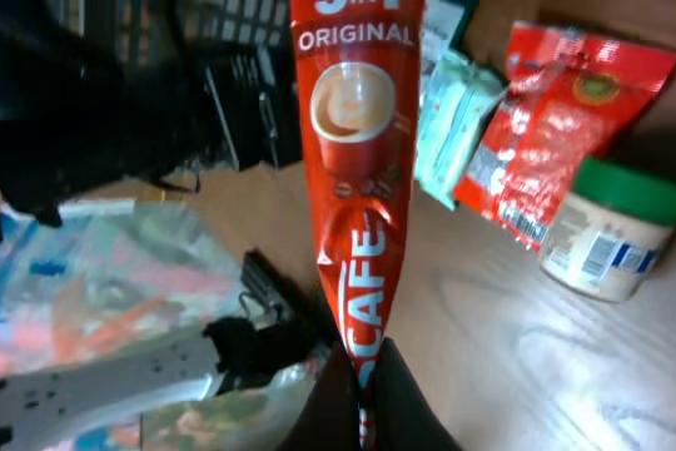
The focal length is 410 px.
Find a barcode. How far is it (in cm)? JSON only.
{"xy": [600, 257], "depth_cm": 25.5}
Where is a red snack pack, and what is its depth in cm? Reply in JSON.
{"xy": [588, 79], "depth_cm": 28.8}
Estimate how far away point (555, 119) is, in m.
0.297
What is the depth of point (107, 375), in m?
0.397
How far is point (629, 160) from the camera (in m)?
0.294
